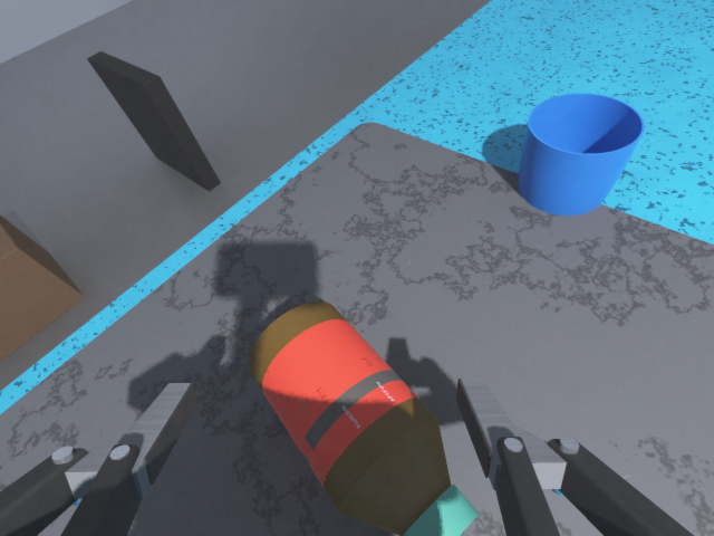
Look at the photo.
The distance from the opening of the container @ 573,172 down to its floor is 4.7 centimeters.
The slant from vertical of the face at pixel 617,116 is 1 deg.
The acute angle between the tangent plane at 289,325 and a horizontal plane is 2 deg.
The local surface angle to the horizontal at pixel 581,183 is 88 deg.
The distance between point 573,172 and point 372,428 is 19.5 centimeters.
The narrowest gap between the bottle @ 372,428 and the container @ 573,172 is 16.0 centimeters.
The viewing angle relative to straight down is 37 deg.
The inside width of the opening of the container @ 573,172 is 6.3 centimeters.
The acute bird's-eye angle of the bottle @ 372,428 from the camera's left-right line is 52 deg.
